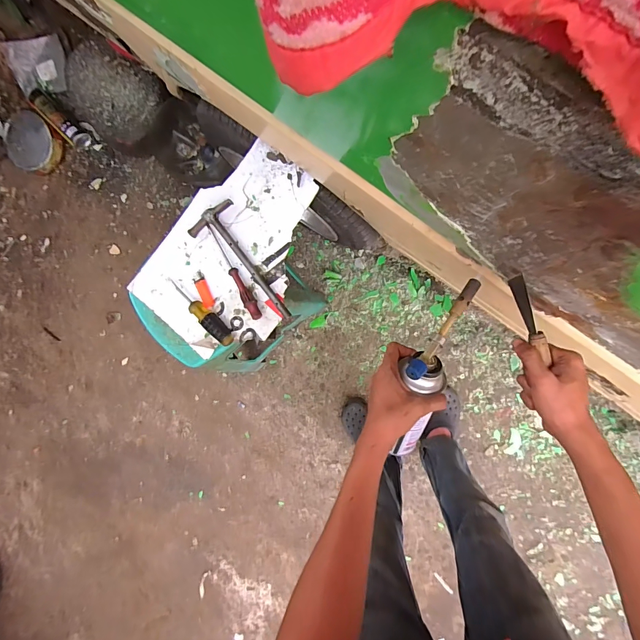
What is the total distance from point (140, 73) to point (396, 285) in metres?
0.986

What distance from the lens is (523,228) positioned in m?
0.328

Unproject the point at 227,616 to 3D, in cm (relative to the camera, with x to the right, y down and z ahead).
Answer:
(-31.3, 100.7, 122.8)

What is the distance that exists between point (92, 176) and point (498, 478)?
163.8 centimetres

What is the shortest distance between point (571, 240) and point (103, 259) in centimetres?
134.1

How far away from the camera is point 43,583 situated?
129.4 cm

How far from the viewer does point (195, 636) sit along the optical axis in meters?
1.262

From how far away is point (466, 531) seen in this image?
66.2 cm

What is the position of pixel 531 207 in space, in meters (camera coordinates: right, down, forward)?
(0.171, -0.091, 0.292)

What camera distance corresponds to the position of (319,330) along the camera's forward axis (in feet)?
3.823

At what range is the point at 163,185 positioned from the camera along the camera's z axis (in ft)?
3.919

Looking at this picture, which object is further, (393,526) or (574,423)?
(393,526)

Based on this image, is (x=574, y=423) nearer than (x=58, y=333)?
Yes

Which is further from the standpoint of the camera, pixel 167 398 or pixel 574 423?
pixel 167 398

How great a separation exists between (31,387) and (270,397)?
86.1 centimetres

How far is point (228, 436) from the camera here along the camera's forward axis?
1.219 meters

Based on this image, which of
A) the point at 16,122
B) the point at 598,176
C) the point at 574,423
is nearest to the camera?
the point at 598,176

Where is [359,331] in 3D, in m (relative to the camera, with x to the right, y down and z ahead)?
(0.126, 0.036, 1.155)

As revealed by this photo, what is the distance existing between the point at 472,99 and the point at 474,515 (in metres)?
0.712

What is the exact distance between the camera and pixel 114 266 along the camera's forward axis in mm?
1237

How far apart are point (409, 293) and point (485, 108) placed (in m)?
0.914

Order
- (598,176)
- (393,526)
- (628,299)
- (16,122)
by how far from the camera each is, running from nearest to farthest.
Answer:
1. (598,176)
2. (628,299)
3. (393,526)
4. (16,122)

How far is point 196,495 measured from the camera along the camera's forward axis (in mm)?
1234
